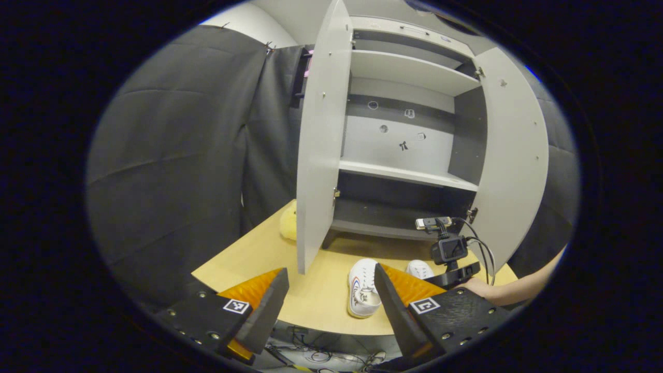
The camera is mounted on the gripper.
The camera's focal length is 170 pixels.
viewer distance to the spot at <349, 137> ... 665 millimetres
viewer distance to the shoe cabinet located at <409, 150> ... 642 millimetres
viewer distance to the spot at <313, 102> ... 190 millimetres
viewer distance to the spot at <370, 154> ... 675 millimetres
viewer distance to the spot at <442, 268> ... 433 millimetres
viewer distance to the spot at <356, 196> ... 756 millimetres
